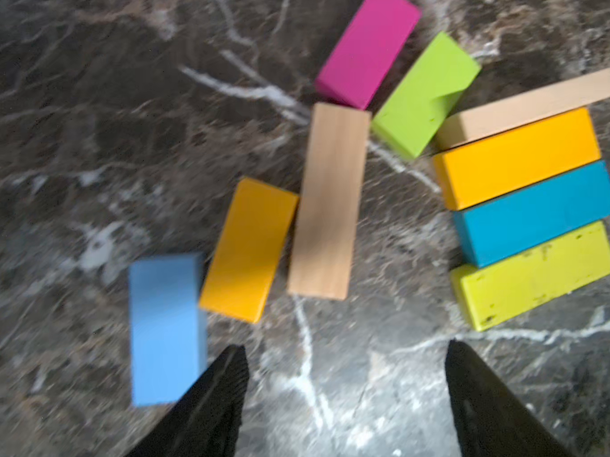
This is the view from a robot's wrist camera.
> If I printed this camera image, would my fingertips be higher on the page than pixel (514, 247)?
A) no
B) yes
A) no
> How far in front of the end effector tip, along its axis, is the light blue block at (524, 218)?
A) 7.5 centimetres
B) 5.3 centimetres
A) 7.5 centimetres
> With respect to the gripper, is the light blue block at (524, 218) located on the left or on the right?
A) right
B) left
A) right
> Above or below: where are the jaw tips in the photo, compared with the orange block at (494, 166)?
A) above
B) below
B) below
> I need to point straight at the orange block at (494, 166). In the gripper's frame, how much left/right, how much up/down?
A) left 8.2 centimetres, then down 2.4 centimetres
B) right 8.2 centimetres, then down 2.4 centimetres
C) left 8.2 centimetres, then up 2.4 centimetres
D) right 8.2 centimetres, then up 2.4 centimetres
D) right 8.2 centimetres, then up 2.4 centimetres
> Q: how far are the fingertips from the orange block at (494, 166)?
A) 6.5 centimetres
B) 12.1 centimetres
B) 12.1 centimetres
